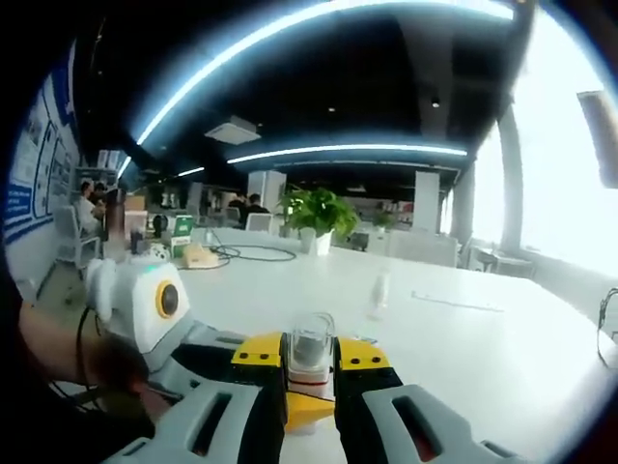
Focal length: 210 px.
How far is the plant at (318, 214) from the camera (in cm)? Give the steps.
Actual span ≈ 21.5 cm
Edge pixels: (318, 236), (320, 188)
Apparent span = sqrt((320 - 318)^2 + (236 - 188)^2) = 48 px
Distance from the camera = focal length * actual span / apparent span = 210 * 21.5 / 48 = 94.1 cm
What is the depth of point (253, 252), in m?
0.880
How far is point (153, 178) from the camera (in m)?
4.070
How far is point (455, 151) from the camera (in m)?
3.014
